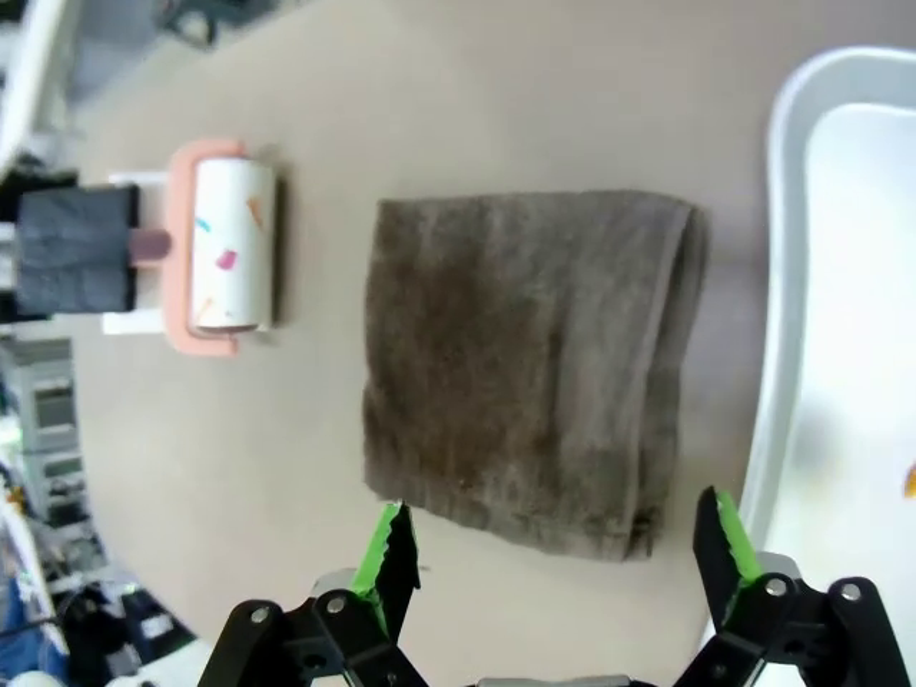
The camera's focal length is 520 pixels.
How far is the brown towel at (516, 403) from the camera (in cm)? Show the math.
True span ≈ 15.5 cm
Opposite edges: (497, 535), (549, 193)
Span in the image = √((549 − 497)² + (535 − 193)²) = 346 px
Depth = focal length × true span / span in the image = 520 × 15.5 / 346 = 23.3 cm
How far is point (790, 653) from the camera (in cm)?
7.6
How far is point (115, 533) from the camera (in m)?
0.55
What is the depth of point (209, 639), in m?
0.44
